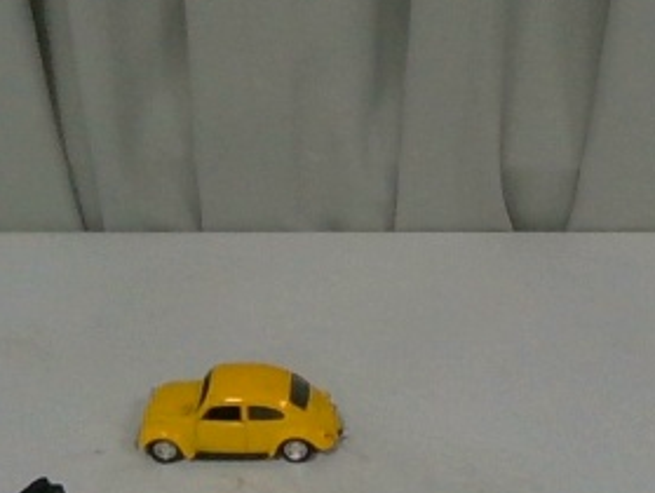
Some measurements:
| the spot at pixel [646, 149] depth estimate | 62.4 cm |
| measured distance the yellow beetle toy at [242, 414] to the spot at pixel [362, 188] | 23.4 cm |
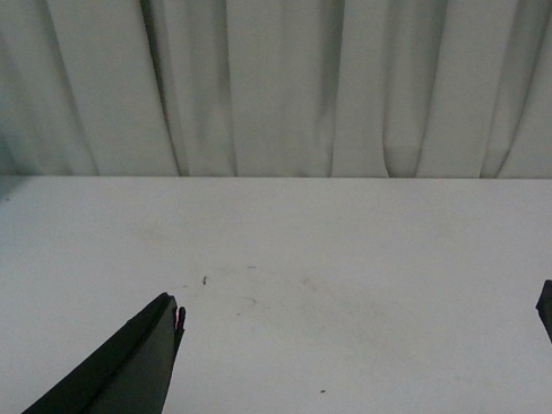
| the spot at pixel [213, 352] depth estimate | 41.8 cm |
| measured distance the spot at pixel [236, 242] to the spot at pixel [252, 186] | 13.4 cm |
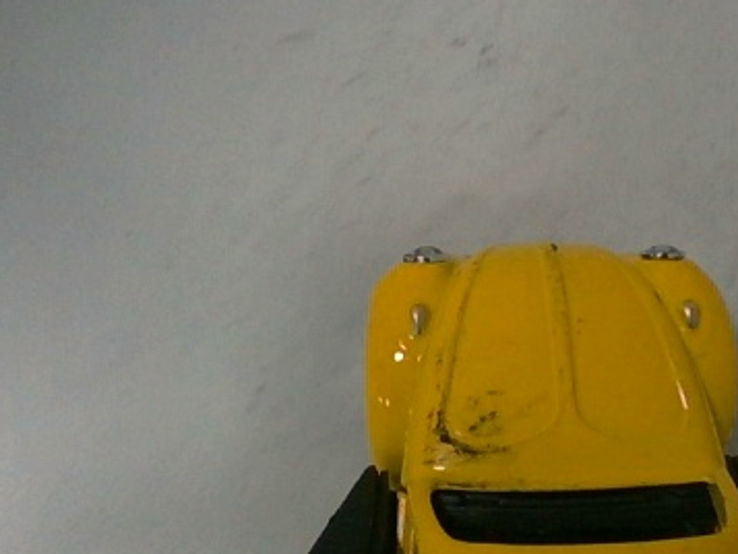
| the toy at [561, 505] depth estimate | 8.1 cm |
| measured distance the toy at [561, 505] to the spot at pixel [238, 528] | 4.9 cm |
